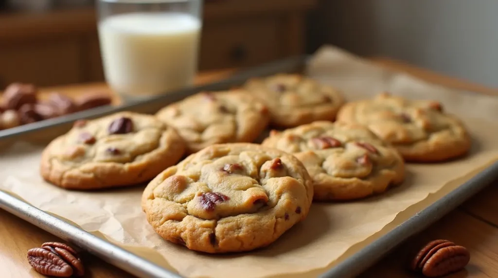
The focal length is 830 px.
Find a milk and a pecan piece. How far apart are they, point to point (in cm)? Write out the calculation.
Milk: pixel (149, 51), depth ≈ 65.4 cm
Pecan piece: pixel (92, 101), depth ≈ 64.3 cm
Gap in the image plane ≈ 5.8 cm
Depth gap = 65.4 - 64.3 = 1.1 cm
Distance = sqrt(gap in the image plane^2 + depth gap^2) = sqrt(5.8^2 + 1.1^2) = 5.9 cm
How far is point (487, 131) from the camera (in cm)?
59.8
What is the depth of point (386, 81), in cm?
69.1
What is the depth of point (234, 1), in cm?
97.3
